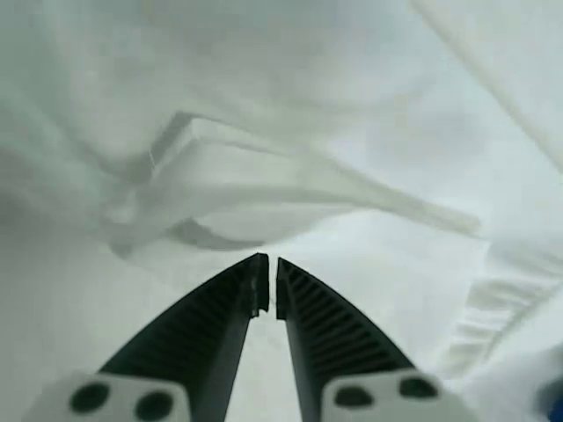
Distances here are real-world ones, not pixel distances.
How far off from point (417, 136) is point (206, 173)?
79mm

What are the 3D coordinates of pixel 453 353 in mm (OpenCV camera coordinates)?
(73, 64, 178)

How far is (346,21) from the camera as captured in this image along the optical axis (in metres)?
0.131

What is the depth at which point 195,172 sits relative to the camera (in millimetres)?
150

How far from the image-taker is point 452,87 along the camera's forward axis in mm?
137

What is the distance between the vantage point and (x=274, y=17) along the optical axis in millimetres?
131

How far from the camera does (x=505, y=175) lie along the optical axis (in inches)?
5.82

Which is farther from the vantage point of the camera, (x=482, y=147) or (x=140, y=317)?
(x=140, y=317)

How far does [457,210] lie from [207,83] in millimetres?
105

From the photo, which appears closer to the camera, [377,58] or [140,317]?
[377,58]

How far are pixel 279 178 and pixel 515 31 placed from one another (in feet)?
0.306

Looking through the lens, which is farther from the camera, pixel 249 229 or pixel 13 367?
pixel 13 367

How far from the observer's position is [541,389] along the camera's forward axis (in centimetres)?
18.4

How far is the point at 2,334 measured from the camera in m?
0.180

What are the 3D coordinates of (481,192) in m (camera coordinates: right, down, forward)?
(0.072, -0.007, 0.150)

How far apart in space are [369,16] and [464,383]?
0.535ft

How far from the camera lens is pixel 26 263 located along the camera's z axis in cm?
16.6

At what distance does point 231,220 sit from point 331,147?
4.8cm

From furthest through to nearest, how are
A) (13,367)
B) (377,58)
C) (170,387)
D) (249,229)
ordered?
(13,367)
(249,229)
(377,58)
(170,387)

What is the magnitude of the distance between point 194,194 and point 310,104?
2.19 inches

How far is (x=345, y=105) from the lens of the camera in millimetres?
140

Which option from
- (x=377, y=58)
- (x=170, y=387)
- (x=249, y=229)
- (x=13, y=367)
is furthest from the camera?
(x=13, y=367)

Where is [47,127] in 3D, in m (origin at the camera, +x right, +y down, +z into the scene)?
(-0.089, -0.031, 0.145)
